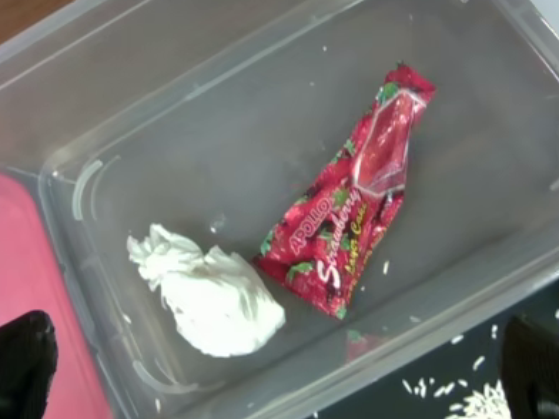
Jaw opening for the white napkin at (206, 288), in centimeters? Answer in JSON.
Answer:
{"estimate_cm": 4.2}
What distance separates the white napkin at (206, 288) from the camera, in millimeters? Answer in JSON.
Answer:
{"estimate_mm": 215}
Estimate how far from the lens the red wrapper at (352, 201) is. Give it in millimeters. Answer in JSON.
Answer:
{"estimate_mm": 244}
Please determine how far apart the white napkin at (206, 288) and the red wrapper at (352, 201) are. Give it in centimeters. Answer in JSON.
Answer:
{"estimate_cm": 8.7}
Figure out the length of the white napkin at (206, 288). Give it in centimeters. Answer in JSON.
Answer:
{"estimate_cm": 7.6}
